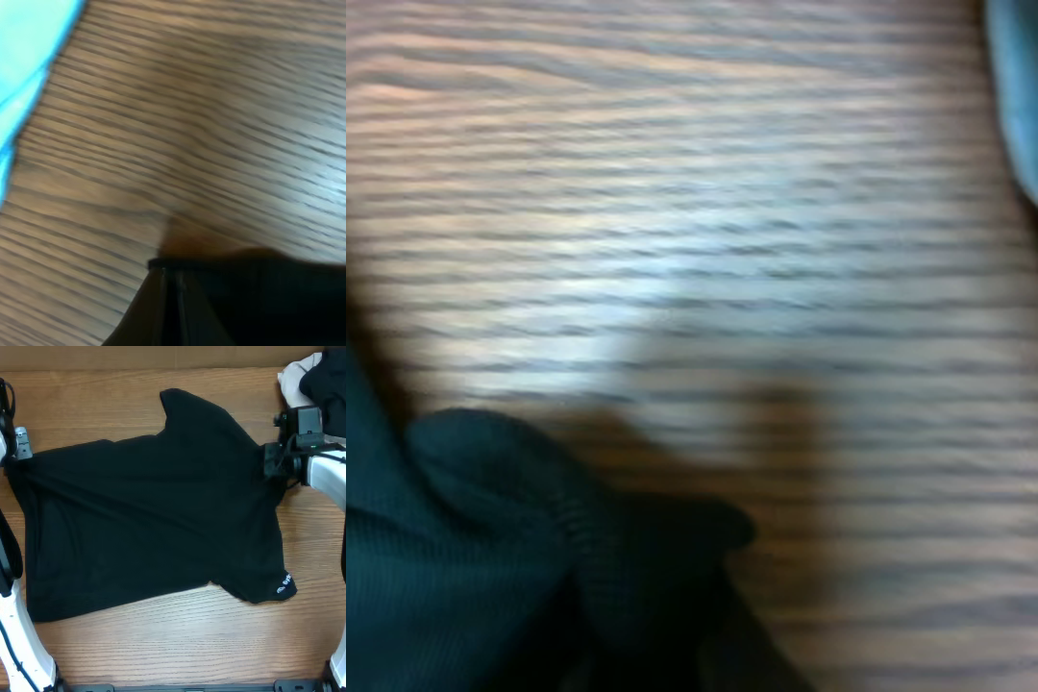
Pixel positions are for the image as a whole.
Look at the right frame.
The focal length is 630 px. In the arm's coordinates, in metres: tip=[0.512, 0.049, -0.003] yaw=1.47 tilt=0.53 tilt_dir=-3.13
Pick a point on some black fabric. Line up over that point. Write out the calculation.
Black fabric: at (592, 529)
Where the gripper would land: (642, 572)
Offset right in the image ≈ -0.007 m
Offset up in the image ≈ 0.007 m
Image right, in the arm's axes = (cos(yaw), sin(yaw)) = (cos(1.47), sin(1.47)) = (0.101, 0.995)
Image up, in the arm's axes = (-sin(yaw), cos(yaw)) = (-0.995, 0.101)
Move = offset right × image right + offset up × image up = -0.007 × (0.101, 0.995) + 0.007 × (-0.995, 0.101) = (-0.008, -0.006) m
Goal = tip + move = (0.512, 0.049) + (-0.008, -0.006) = (0.504, 0.043) m
Length of the move = √((-0.008)² + (-0.006)²) = 0.010 m
Lined up already (within 0.02 m)? 0.010 < 0.02, so yes
